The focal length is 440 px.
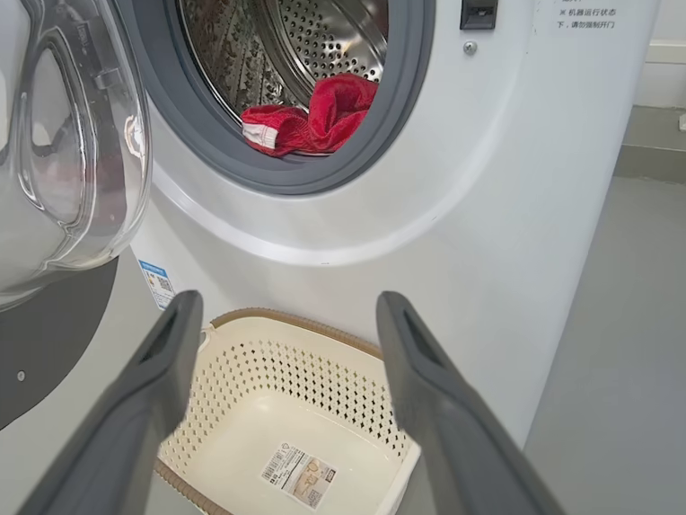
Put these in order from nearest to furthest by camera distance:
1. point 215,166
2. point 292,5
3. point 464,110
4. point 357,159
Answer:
point 464,110, point 357,159, point 215,166, point 292,5

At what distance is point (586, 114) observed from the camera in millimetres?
292

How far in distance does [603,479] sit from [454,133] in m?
0.429

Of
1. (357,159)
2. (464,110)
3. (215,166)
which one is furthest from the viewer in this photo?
(215,166)

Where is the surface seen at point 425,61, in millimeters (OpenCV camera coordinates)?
(61, -145, 330)

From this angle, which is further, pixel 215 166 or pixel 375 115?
pixel 215 166

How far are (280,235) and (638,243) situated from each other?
2.214ft

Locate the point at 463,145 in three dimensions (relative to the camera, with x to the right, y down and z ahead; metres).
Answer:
(0.092, -0.087, 0.354)

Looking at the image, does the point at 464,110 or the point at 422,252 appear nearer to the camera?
the point at 464,110

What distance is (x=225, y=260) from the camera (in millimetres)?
566

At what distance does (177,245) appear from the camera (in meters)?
0.603

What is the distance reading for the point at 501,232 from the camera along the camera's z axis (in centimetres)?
36.7

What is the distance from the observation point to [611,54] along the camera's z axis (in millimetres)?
267

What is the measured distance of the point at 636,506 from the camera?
1.666 feet

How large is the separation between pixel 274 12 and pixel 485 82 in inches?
18.12

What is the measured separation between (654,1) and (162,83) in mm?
431

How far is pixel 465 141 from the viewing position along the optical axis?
351 millimetres

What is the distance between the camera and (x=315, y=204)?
18.26 inches

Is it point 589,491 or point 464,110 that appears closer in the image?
point 464,110

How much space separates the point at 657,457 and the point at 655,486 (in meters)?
0.039

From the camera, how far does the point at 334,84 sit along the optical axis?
482mm

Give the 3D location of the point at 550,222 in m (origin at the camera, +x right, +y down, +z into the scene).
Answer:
(0.149, -0.026, 0.345)
